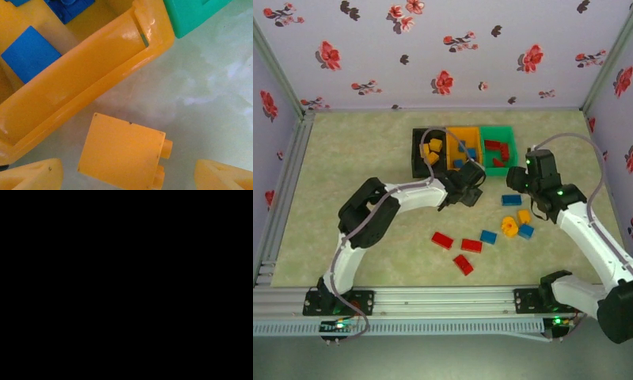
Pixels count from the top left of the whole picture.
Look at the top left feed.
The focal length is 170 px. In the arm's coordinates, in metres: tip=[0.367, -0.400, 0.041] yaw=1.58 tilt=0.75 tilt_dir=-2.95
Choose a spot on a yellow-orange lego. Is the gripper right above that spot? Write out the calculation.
Yellow-orange lego: pixel (123, 152)
Going straight down, the gripper lands at: (127, 156)
Gap right in the picture ≈ 0.000 m
Gap up in the picture ≈ 0.002 m
Picture right, in the arm's axes = (cos(yaw), sin(yaw)) = (cos(1.58), sin(1.58)) = (-0.009, 1.000)
Picture up, in the arm's axes = (-sin(yaw), cos(yaw)) = (-1.000, -0.009)
Move = gap right × picture right + gap up × picture up = 0.000 × (-0.009, 1.000) + 0.002 × (-1.000, -0.009) = (-0.002, 0.000) m
Target = tip + move = (0.367, -0.400) + (-0.002, 0.000) = (0.365, -0.400) m
Distance to move = √((-0.002)² + 0.000²) = 0.002 m
Lined up (within 0.02 m)? 0.002 < 0.02, so yes
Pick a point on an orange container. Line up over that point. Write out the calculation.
Orange container: pixel (95, 71)
Going straight down, the gripper lands at: (127, 156)
Gap right in the picture ≈ -0.014 m
Gap up in the picture ≈ 0.042 m
Picture right, in the arm's axes = (cos(yaw), sin(yaw)) = (cos(1.58), sin(1.58)) = (-0.009, 1.000)
Picture up, in the arm's axes = (-sin(yaw), cos(yaw)) = (-1.000, -0.009)
Move = gap right × picture right + gap up × picture up = -0.014 × (-0.009, 1.000) + 0.042 × (-1.000, -0.009) = (-0.042, -0.014) m
Target = tip + move = (0.367, -0.400) + (-0.042, -0.014) = (0.325, -0.414) m
Distance to move = √((-0.042)² + (-0.014)²) = 0.044 m
Already lined up (within 0.02 m)? 0.044 ≥ 0.02, so no
